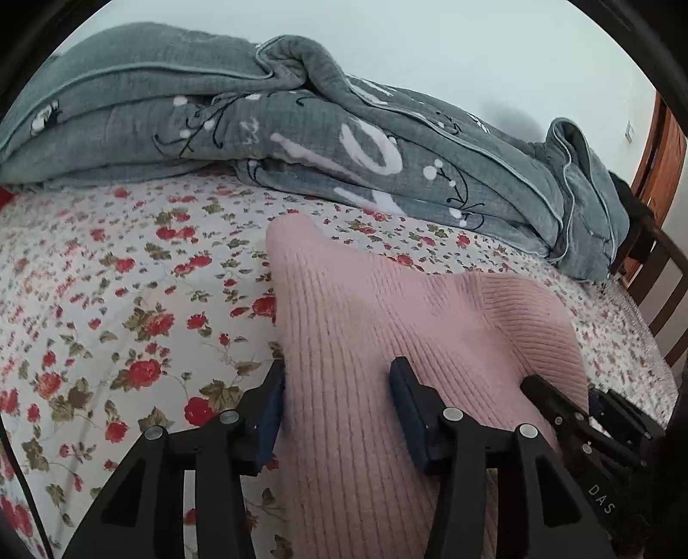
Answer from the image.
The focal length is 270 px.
how far away is the spot at pixel (182, 162) from the spot at pixel (343, 161)
Give it in mm. Roughly is fine. Tell me briefly. approx 235mm
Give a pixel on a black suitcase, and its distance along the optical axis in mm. I don't see a black suitcase.
Locate the rumpled grey quilt with one point. (300, 142)
Camera-wise, the spot at pixel (386, 97) or the spot at pixel (328, 452), which is closer? Tell me briefly. The spot at pixel (328, 452), it seems.
